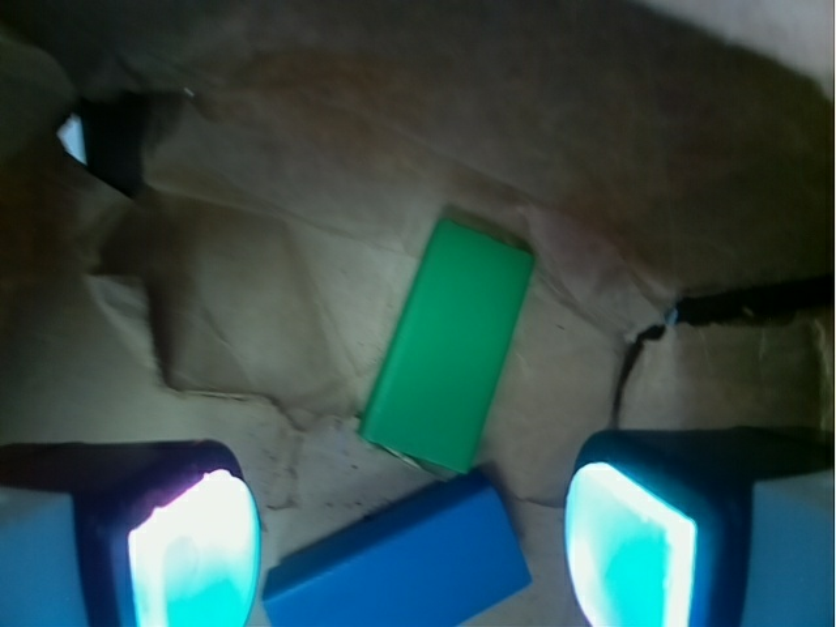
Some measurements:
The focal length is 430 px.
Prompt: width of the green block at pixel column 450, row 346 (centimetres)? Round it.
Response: The green block at pixel column 450, row 346: about 3 cm.

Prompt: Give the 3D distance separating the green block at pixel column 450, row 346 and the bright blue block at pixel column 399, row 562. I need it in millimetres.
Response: It's about 56 mm.

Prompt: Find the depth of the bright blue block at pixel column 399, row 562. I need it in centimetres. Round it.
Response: Roughly 11 cm.

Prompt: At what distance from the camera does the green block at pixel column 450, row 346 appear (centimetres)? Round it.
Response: Roughly 12 cm from the viewpoint.

